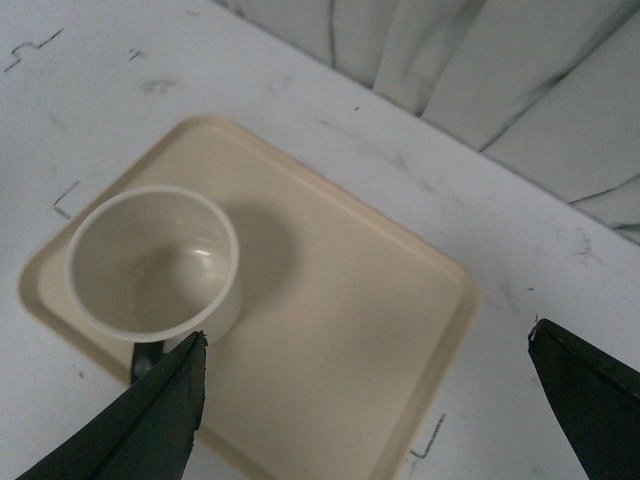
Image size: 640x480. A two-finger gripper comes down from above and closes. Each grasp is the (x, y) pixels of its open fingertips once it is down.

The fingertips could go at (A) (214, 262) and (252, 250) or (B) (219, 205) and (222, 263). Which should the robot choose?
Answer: A

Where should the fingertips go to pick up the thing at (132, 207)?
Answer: [[203, 251], [243, 227]]

